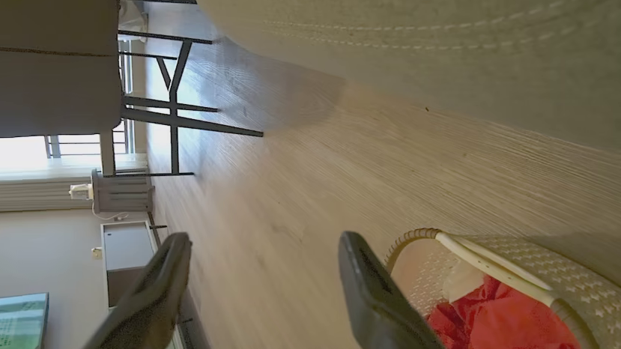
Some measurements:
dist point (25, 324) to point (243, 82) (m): 2.35
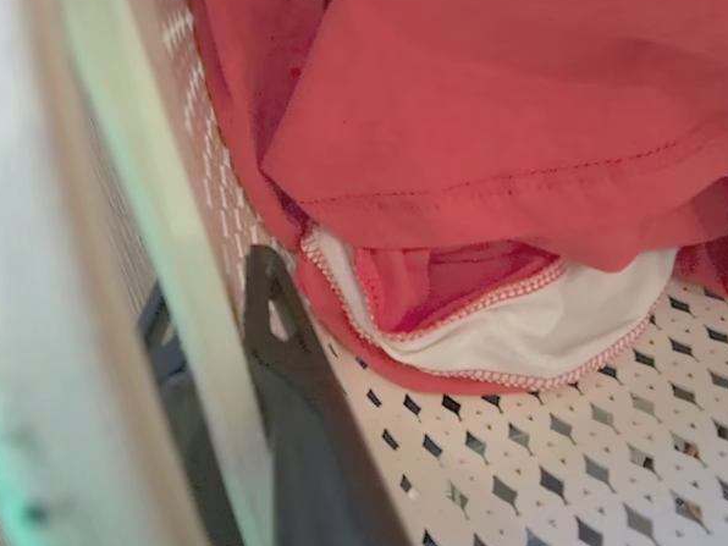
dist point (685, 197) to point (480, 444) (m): 0.08
